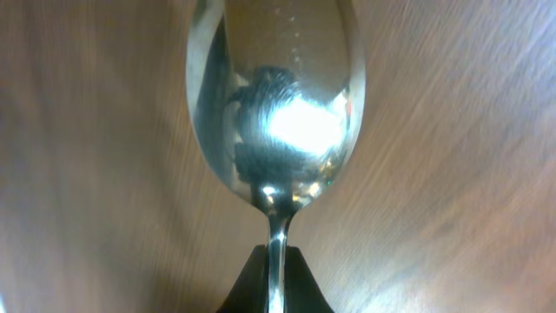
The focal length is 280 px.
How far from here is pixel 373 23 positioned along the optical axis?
0.503 ft

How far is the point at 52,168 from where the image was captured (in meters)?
0.256

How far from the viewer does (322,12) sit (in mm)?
67

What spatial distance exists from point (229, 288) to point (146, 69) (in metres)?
0.215

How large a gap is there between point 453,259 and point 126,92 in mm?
274

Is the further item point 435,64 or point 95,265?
point 95,265

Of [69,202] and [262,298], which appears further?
[69,202]

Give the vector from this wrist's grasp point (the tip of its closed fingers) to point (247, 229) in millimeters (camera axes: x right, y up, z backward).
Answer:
(-24, -28, -144)

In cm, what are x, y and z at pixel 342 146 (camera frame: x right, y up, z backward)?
(1.9, 0.3, -8.1)

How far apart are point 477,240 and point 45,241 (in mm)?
415

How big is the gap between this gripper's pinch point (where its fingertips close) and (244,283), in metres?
0.030

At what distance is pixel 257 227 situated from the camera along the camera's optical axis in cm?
23.6

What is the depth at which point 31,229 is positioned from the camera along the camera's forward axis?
30.4 centimetres

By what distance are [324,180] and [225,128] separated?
1.29 inches

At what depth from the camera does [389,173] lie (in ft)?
0.625

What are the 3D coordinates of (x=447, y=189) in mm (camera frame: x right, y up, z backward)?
(115, -23, -188)

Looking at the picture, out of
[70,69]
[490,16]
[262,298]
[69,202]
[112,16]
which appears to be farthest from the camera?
[69,202]

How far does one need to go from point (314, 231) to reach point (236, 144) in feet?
0.545

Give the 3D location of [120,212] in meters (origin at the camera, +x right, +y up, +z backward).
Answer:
(-0.146, -0.054, -0.264)

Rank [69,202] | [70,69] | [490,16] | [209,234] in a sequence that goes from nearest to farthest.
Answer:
1. [490,16]
2. [70,69]
3. [209,234]
4. [69,202]

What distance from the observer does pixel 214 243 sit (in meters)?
0.255

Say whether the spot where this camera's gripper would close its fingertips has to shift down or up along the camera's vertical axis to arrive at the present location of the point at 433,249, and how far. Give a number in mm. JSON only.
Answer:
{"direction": "down", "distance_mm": 37}

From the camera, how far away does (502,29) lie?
0.143 meters

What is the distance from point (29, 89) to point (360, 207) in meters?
0.273

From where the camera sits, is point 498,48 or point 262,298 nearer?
point 262,298

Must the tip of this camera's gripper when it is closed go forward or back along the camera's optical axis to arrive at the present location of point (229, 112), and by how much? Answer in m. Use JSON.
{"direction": "back", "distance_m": 0.020}

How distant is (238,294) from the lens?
0.062 m
